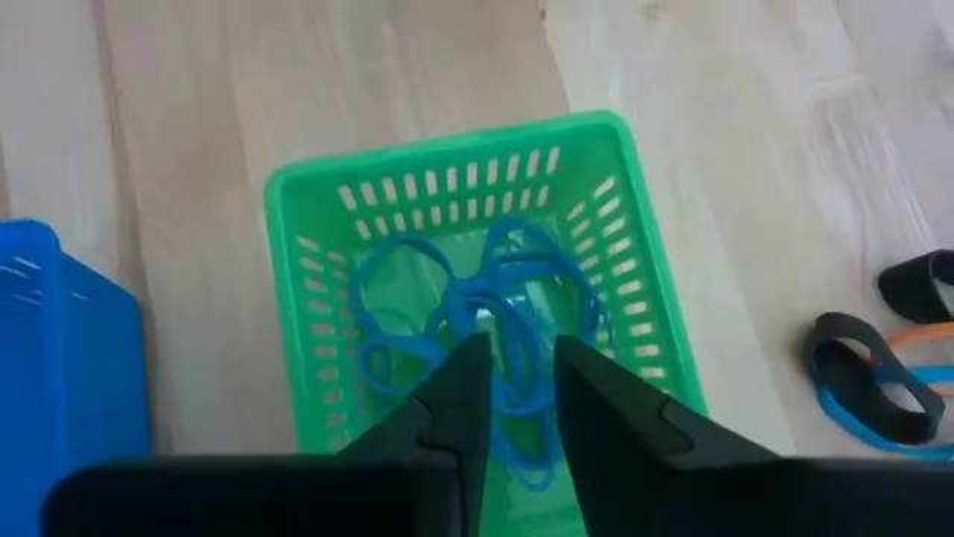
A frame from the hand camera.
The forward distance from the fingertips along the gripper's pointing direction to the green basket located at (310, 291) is 1.6in.
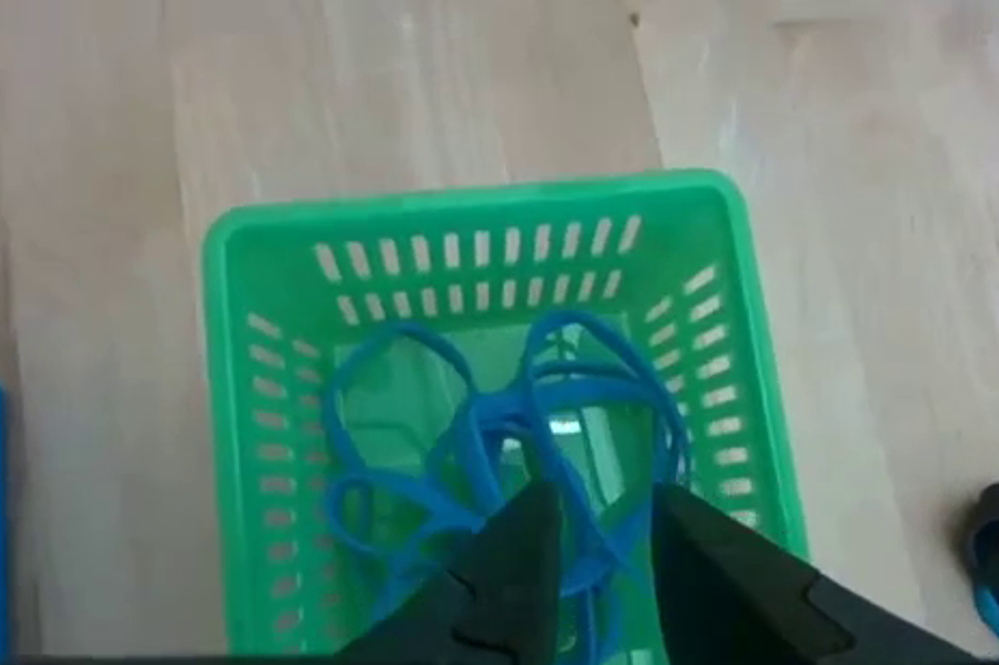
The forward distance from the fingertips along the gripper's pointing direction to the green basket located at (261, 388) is 1.6in.
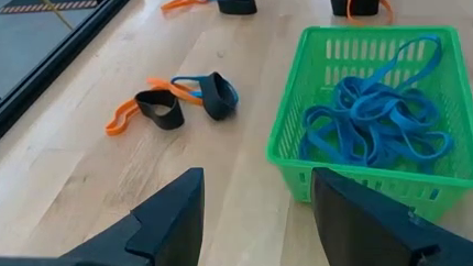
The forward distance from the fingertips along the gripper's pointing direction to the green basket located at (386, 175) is 2.6in.
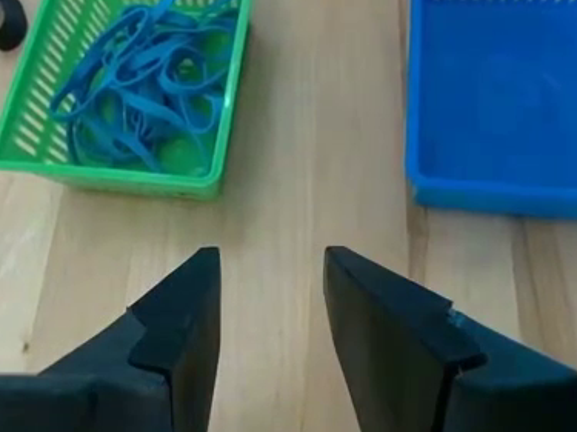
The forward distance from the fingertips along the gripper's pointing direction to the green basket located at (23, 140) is 5.8in.
